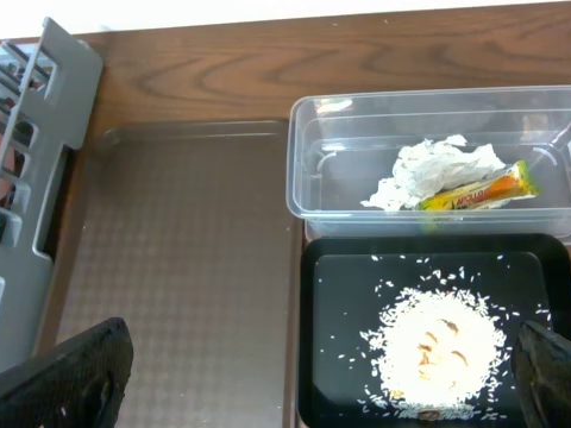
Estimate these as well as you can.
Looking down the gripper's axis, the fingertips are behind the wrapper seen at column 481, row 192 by 32.7 centimetres.
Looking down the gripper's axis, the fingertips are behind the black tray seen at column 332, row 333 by 25.0 centimetres.
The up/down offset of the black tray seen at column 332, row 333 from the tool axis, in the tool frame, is 21.8 centimetres down.
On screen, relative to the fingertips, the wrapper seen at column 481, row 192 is higher.
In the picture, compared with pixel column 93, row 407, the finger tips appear higher.
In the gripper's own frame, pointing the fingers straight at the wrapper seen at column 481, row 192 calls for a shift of 18.0 centimetres right and 8.5 centimetres down.
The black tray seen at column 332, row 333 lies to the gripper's right.
